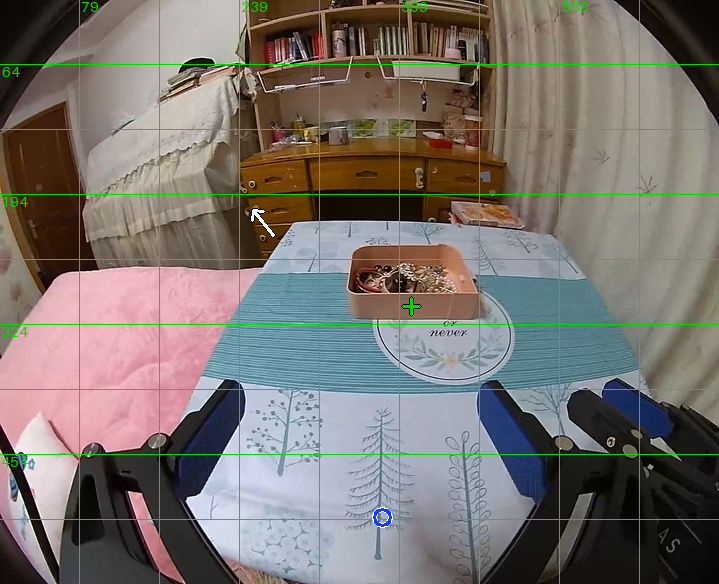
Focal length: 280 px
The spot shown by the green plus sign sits 36.8 centimeters from the camera.
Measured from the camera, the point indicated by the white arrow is 123.7 centimeters away.
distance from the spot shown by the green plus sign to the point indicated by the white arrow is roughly 114.8 centimeters
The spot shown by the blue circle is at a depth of 19.6 centimeters.
